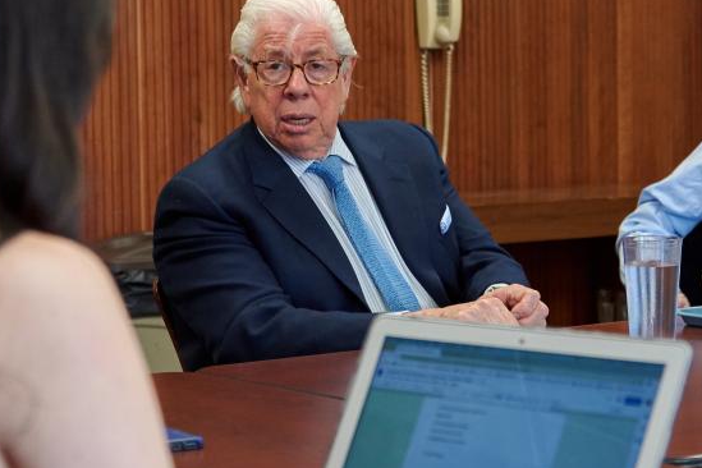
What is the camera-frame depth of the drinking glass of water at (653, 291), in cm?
238.3
